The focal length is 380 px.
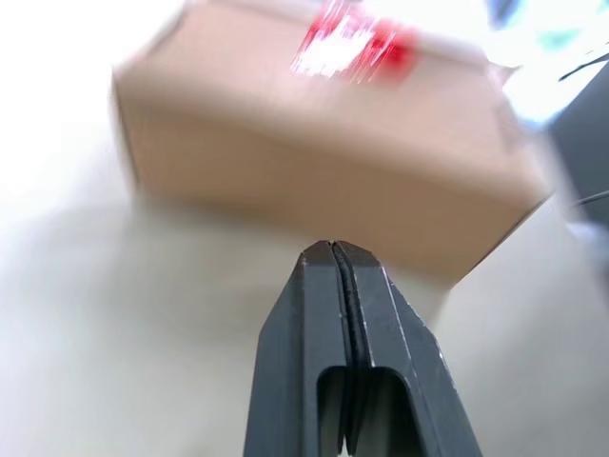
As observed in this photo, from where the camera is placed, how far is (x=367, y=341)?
59 millimetres

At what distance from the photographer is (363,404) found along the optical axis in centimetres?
6.1

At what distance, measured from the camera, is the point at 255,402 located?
57 mm

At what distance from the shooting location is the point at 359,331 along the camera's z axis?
0.199 feet

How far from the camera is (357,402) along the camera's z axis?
6.1cm

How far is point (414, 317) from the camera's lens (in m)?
0.066
